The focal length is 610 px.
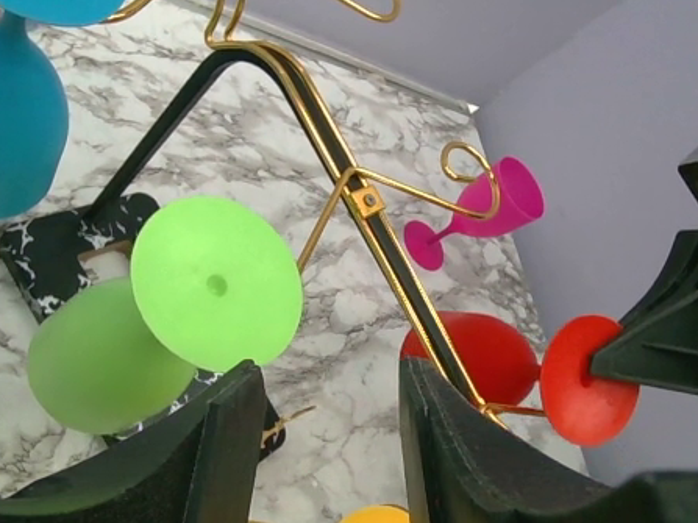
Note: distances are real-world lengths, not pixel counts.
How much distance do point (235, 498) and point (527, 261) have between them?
0.954 m

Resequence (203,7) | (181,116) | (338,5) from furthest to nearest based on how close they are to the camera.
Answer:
(338,5)
(203,7)
(181,116)

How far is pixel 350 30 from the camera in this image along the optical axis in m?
0.883

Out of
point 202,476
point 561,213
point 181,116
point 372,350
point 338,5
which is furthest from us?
point 561,213

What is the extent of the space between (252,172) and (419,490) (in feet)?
1.966

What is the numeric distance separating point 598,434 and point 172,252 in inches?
10.11

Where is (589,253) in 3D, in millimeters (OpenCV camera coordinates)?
(371, -12, 937)

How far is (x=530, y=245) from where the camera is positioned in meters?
1.016

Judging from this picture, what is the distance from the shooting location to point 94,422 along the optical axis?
0.322 m

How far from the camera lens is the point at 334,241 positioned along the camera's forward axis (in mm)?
724

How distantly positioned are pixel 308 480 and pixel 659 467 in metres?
0.544

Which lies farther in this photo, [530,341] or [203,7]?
[530,341]

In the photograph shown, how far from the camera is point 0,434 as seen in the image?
423mm

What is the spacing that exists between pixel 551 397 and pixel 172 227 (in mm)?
224

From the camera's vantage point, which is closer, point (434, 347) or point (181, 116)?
point (434, 347)

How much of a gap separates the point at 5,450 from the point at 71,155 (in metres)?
0.261

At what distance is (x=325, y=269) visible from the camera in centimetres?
69.5

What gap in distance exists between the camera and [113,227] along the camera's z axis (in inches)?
20.69

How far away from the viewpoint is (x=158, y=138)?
42.3 cm

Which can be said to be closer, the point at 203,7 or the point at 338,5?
the point at 203,7

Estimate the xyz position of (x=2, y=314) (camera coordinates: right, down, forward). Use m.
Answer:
(-0.259, 0.040, 0.457)

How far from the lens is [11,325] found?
1.503ft

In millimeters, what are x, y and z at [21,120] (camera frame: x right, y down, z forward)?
(-166, -71, 315)
